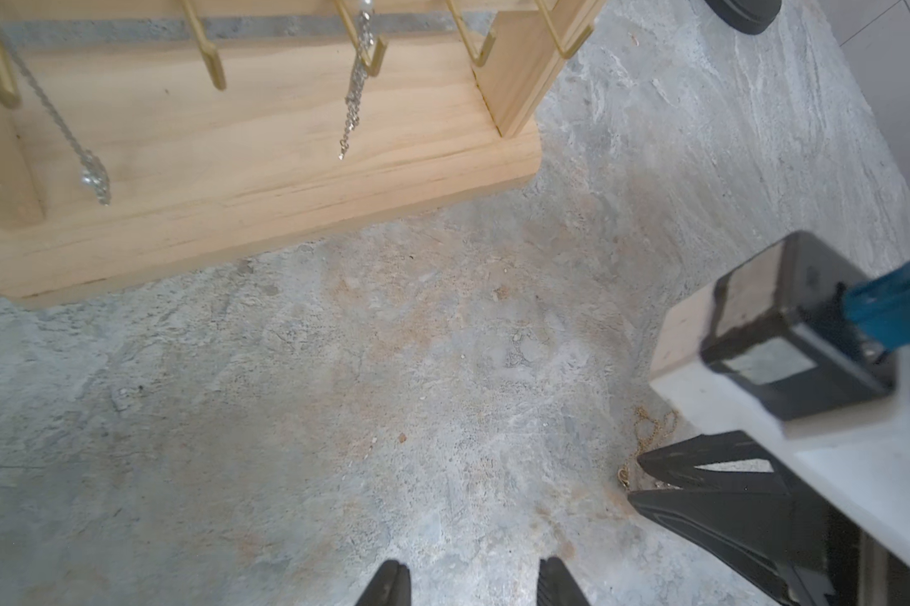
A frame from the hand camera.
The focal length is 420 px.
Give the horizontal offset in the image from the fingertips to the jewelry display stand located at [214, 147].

11 cm left

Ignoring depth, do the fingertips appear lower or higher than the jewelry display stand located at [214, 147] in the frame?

lower

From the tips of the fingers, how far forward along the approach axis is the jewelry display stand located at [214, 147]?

12 cm

